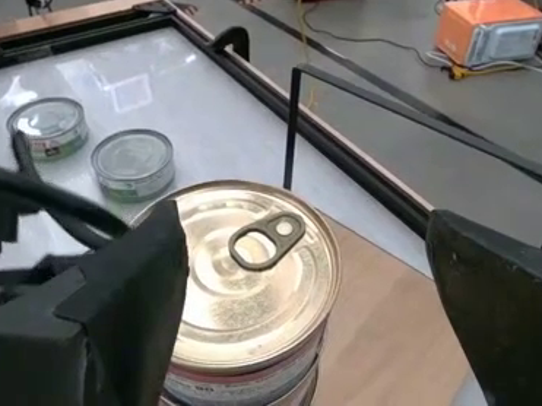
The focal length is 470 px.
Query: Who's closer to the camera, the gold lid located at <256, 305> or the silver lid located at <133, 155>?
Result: gold lid
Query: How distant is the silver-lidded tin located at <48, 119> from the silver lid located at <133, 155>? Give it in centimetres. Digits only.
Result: 13
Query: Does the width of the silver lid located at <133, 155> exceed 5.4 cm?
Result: Yes
